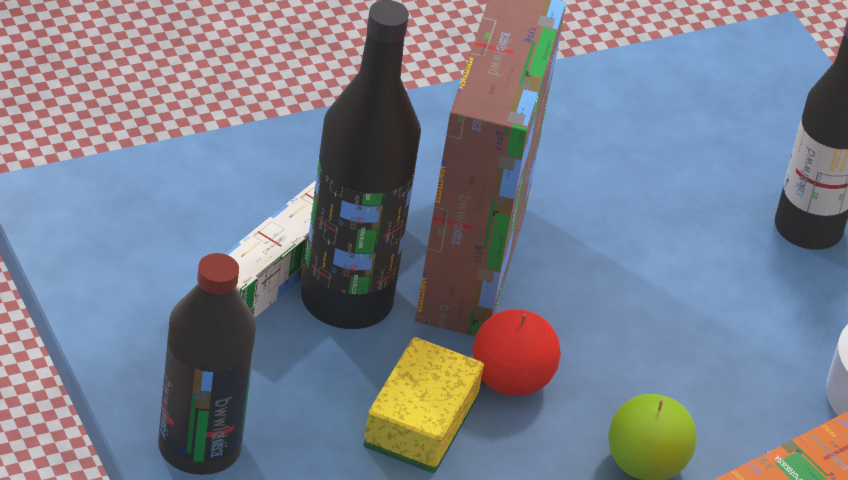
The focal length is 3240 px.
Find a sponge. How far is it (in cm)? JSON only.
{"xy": [423, 405], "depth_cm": 250.6}
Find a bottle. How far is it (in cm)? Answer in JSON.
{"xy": [363, 184], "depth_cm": 250.4}
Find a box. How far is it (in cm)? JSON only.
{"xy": [489, 162], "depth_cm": 249.7}
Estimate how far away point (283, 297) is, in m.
2.631
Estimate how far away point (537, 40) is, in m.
2.547
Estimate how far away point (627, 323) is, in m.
2.657
